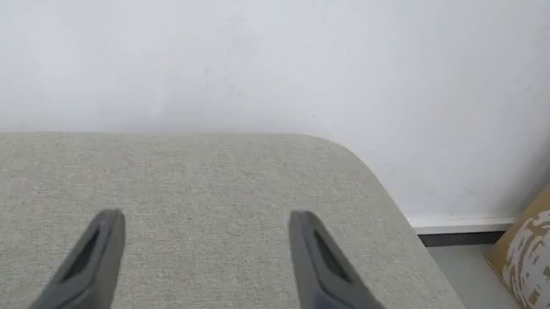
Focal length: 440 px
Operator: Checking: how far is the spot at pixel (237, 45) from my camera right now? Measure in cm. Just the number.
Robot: 54.1
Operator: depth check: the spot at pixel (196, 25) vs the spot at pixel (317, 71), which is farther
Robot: spot at pixel (317, 71)
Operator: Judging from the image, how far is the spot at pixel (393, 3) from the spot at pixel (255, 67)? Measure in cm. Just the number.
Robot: 18.1
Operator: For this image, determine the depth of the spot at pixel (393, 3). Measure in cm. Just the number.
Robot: 55.9
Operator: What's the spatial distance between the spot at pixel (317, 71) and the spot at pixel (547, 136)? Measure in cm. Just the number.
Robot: 45.1
